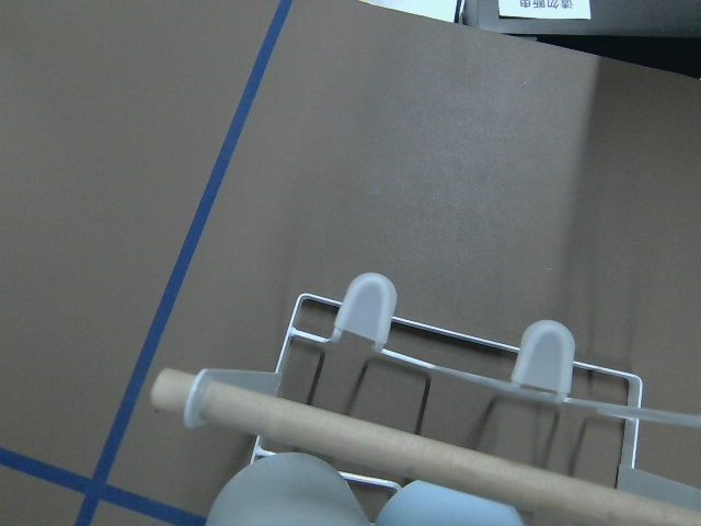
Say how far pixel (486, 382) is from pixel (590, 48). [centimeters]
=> 31.7 cm
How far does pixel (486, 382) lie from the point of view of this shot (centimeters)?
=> The camera is 33.6 cm from pixel (486, 382).
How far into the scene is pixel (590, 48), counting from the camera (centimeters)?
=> Maybe 44.9 cm.
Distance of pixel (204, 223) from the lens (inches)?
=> Estimated at 14.5 in.
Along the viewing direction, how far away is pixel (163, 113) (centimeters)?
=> It's roughly 39.0 cm from the lens.
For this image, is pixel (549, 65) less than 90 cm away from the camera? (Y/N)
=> Y
